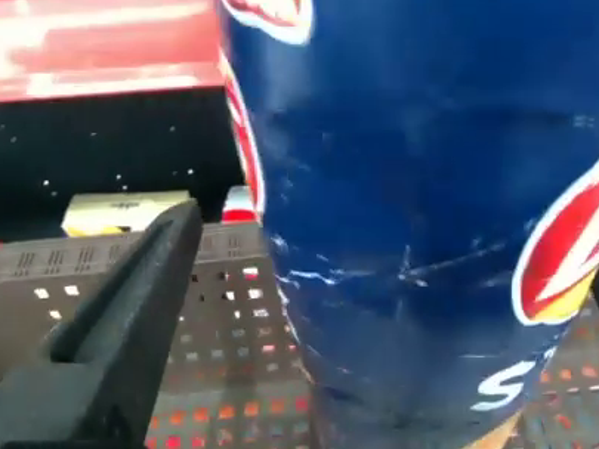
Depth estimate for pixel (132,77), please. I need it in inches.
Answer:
about 8.8 in
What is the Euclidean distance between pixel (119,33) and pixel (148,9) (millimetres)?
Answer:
about 17 mm
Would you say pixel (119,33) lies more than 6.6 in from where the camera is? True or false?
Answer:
true
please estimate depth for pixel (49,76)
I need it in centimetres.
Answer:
about 22.4 cm
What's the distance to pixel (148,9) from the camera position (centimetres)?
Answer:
about 20.8 cm
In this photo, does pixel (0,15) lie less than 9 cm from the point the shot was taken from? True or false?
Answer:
false
